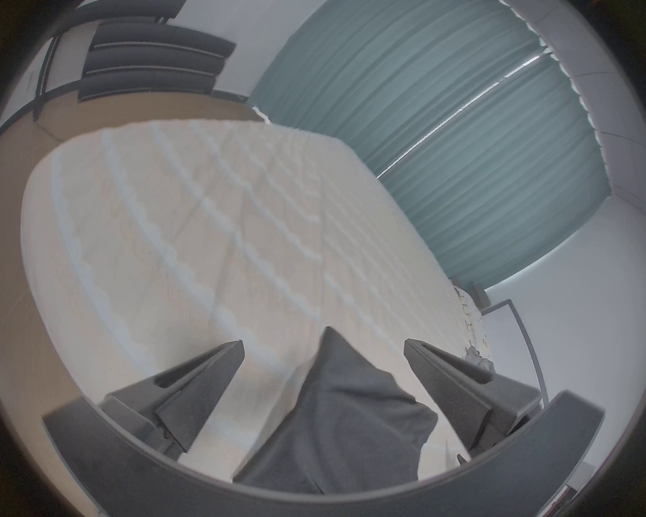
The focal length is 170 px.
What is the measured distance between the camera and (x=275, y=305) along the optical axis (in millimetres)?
185

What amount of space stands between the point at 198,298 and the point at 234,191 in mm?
154

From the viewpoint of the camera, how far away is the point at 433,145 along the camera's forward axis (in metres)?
1.139

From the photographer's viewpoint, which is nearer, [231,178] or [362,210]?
[231,178]

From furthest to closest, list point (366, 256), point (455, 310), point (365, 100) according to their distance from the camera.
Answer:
point (365, 100)
point (455, 310)
point (366, 256)

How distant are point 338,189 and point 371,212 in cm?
17.0

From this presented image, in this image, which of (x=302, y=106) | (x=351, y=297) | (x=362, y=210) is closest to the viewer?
(x=351, y=297)

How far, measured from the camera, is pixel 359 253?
1.247 feet

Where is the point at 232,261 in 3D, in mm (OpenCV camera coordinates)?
(-95, 3, 174)

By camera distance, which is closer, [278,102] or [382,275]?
[382,275]

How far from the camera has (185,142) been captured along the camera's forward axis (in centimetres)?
18.4

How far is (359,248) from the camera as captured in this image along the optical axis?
397 millimetres

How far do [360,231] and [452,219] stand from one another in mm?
1459

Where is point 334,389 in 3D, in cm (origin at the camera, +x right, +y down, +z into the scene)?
(1.2, 12.8, 14.6)

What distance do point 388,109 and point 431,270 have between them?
1337 mm

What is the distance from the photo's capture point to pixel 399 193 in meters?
1.454

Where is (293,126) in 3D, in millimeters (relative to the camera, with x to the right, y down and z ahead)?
(-293, -1341, 1496)

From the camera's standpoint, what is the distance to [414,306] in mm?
466

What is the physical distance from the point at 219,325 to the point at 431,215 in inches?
69.33

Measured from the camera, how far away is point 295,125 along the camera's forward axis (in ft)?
4.869

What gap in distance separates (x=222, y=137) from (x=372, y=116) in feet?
4.956

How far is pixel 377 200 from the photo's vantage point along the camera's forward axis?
30.97 inches

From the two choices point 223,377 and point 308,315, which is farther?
point 308,315
